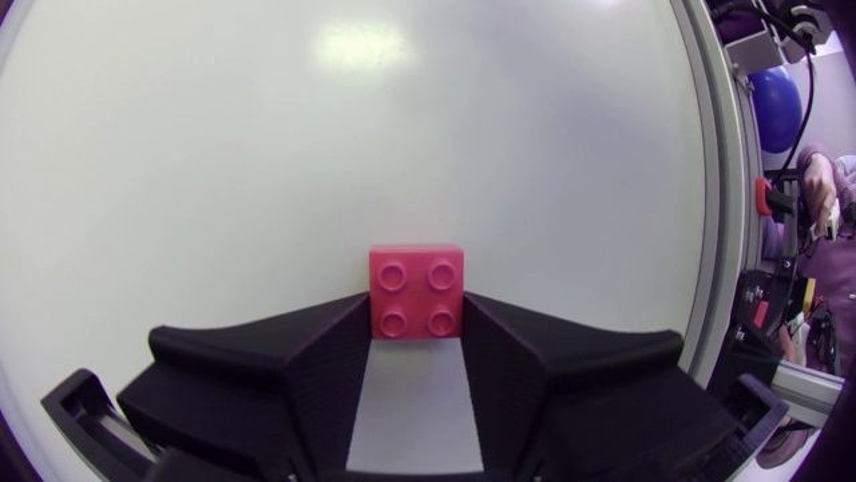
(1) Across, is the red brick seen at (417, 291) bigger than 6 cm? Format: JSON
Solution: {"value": false}
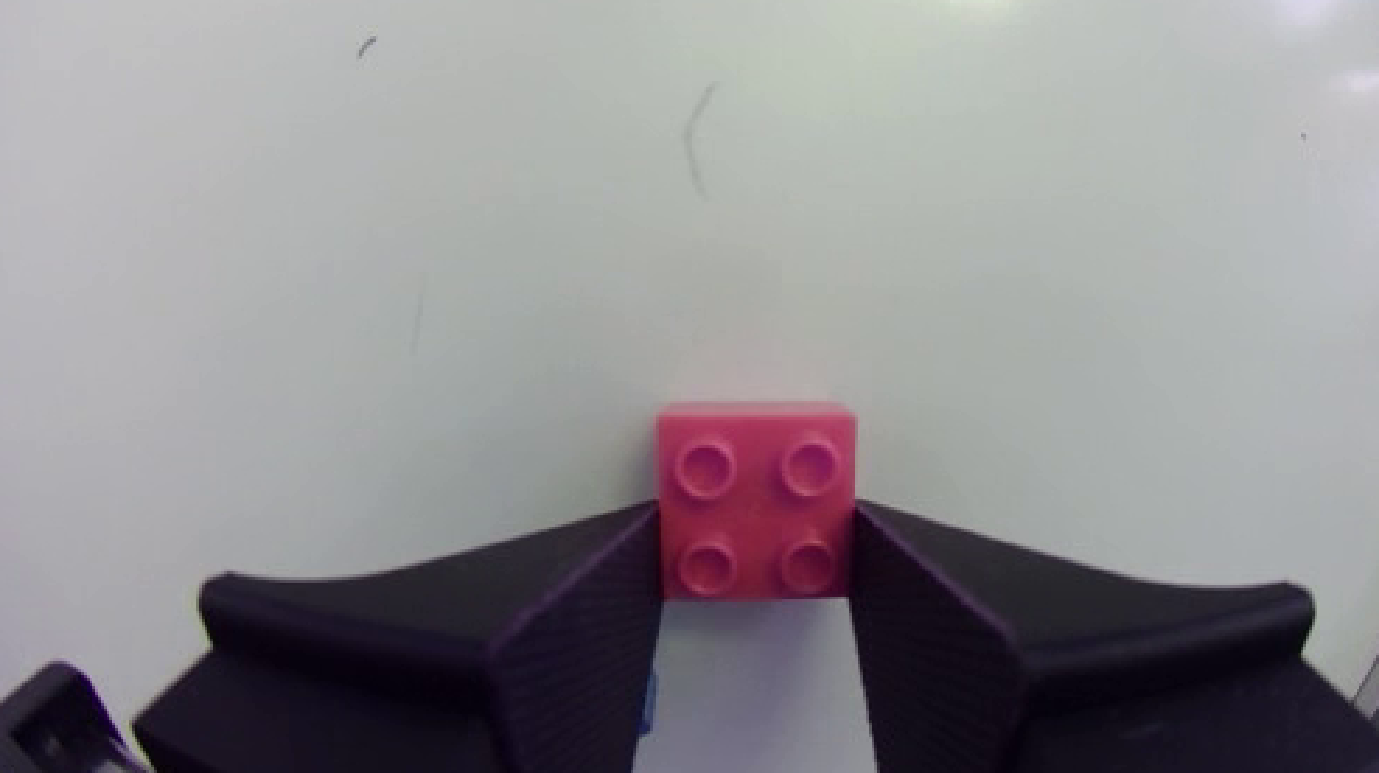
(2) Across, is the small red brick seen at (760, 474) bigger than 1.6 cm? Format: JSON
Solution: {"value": true}
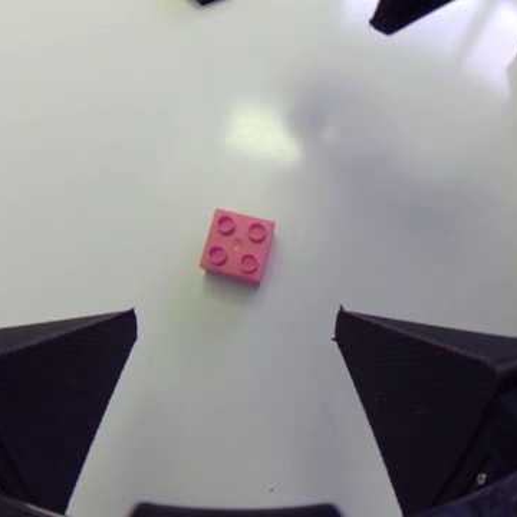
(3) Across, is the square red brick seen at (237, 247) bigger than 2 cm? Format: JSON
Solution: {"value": true}
